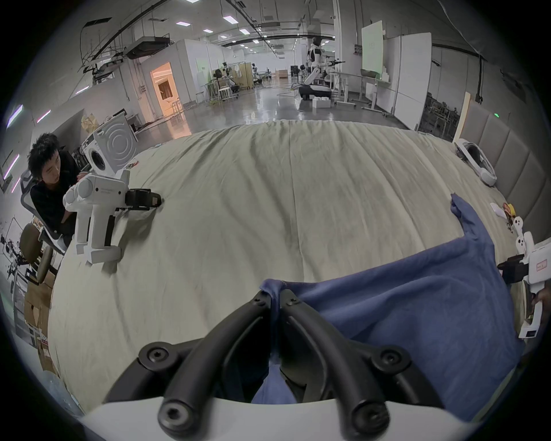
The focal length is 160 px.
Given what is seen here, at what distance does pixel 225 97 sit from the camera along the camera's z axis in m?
3.86

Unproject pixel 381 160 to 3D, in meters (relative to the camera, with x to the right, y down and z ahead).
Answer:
(0.285, -0.165, 0.359)

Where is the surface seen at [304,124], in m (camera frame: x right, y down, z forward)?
(0.108, -0.363, 0.538)

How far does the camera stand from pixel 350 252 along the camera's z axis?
0.693 feet

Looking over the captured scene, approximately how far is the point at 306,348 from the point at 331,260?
0.16 metres

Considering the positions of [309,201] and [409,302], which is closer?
[409,302]

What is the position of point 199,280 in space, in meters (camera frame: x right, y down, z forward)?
(-0.107, 0.082, 0.204)

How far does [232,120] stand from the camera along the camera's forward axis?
2475mm

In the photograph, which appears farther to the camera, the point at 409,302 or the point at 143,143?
the point at 143,143

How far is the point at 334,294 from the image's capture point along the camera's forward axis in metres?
0.16

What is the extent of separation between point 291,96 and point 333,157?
14.033 feet

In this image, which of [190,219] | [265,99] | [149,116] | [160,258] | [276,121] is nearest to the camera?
[160,258]

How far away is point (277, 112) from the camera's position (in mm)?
2447

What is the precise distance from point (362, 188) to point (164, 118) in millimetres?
6785

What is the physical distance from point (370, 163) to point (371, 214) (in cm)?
18.3

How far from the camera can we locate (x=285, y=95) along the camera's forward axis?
3469 mm

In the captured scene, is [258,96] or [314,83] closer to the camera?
[314,83]

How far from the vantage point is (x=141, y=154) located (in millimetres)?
646

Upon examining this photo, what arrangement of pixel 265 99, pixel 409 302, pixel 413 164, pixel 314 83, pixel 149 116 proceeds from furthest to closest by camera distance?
pixel 149 116
pixel 265 99
pixel 314 83
pixel 413 164
pixel 409 302

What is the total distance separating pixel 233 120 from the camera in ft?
8.10

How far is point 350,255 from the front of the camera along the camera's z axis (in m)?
0.21

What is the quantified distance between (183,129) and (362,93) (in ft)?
15.31

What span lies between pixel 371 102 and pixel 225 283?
15.132ft
